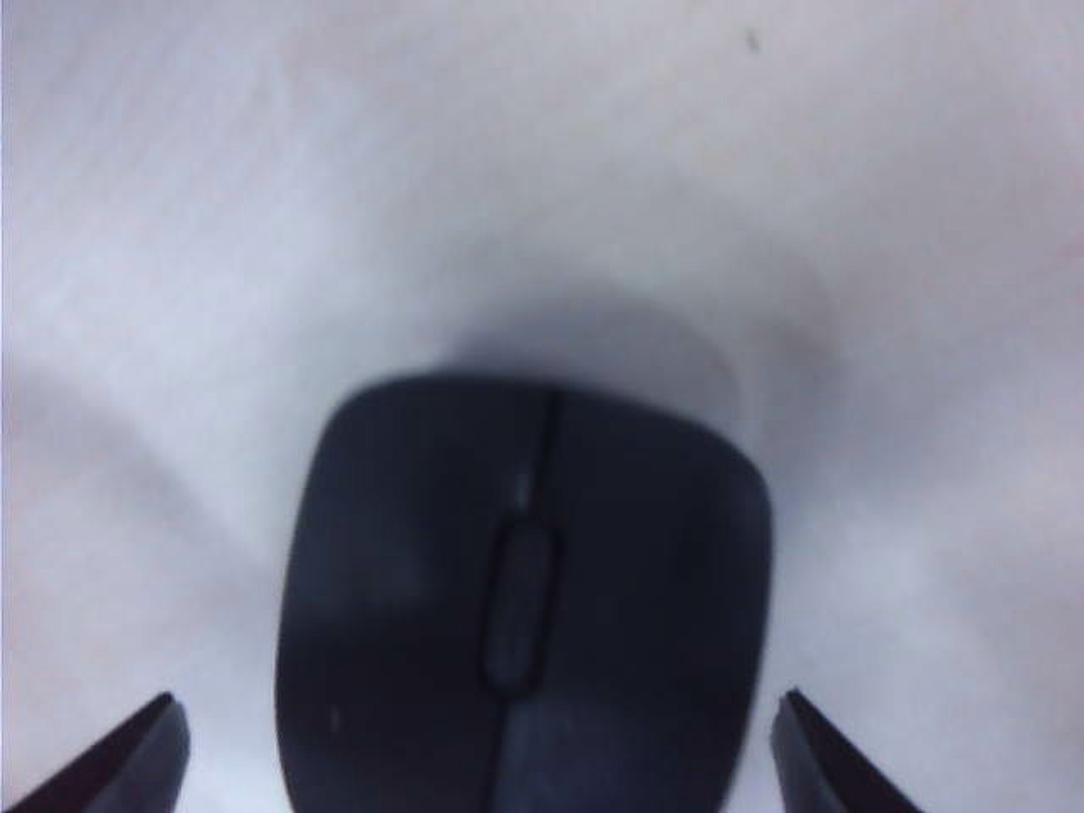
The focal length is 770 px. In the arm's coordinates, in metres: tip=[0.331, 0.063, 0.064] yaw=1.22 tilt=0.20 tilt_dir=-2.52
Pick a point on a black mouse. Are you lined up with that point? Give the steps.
Black mouse: pixel (520, 595)
Where the gripper would land: (479, 703)
Offset right in the picture ≈ 0.004 m
Offset up in the picture ≈ 0.014 m
Picture right, in the arm's axes = (cos(yaw), sin(yaw)) = (cos(1.22), sin(1.22)) = (0.344, 0.939)
Picture up, in the arm's axes = (-sin(yaw), cos(yaw)) = (-0.939, 0.344)
Move = offset right × picture right + offset up × picture up = 0.004 × (0.344, 0.939) + 0.014 × (-0.939, 0.344) = (-0.012, 0.009) m
Goal = tip + move = (0.331, 0.063) + (-0.012, 0.009) = (0.319, 0.072) m
Distance to move = √((-0.012)² + 0.009²) = 0.015 m
Lined up (within 0.02 m)? 0.015 < 0.02, so yes
